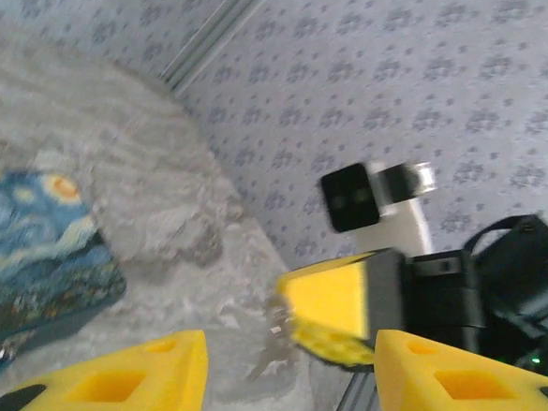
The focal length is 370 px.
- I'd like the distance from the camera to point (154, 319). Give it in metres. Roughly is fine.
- 0.41 m.
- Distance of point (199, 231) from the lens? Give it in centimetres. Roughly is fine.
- Its depth is about 57 cm.
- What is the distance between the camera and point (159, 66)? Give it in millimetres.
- The camera is 806 mm from point (159, 66).
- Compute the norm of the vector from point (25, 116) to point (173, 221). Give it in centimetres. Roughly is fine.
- They're about 22 cm apart.
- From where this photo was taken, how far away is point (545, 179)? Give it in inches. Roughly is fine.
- It's about 22 in away.
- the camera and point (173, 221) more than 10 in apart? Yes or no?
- Yes.
